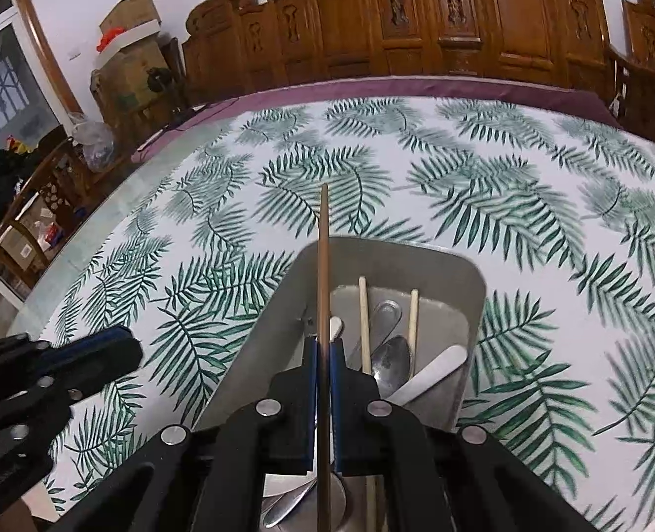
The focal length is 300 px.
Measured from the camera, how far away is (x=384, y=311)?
217mm

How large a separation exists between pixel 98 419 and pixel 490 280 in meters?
0.38

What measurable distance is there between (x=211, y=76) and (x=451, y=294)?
5.888ft

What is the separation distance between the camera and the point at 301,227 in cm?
31.2

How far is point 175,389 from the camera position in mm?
219

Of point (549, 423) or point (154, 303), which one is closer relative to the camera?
point (549, 423)

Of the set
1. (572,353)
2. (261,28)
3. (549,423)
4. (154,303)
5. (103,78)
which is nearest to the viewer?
(549,423)

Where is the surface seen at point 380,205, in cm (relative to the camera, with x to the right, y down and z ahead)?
(5.3, -6.1, 30.3)

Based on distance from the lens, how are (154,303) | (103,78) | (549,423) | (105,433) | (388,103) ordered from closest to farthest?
(549,423)
(105,433)
(154,303)
(388,103)
(103,78)

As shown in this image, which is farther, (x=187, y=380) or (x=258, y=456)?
(x=187, y=380)

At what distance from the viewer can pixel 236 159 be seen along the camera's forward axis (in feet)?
1.61

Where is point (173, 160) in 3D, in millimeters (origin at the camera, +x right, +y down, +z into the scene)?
(-358, -249, 615)

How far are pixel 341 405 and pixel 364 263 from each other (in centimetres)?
14.3

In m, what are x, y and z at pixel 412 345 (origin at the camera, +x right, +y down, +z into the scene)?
(0.057, 0.053, 0.191)

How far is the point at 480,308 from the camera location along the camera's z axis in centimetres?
15.4

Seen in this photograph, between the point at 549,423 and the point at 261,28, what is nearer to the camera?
the point at 549,423

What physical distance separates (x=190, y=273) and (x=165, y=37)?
202.5 centimetres

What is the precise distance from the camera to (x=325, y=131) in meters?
0.46

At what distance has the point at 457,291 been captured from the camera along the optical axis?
0.19 m

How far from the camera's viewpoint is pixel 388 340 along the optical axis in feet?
0.63

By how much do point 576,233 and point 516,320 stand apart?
125 millimetres

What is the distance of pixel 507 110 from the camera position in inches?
15.49

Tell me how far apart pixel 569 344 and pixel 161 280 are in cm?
40.2
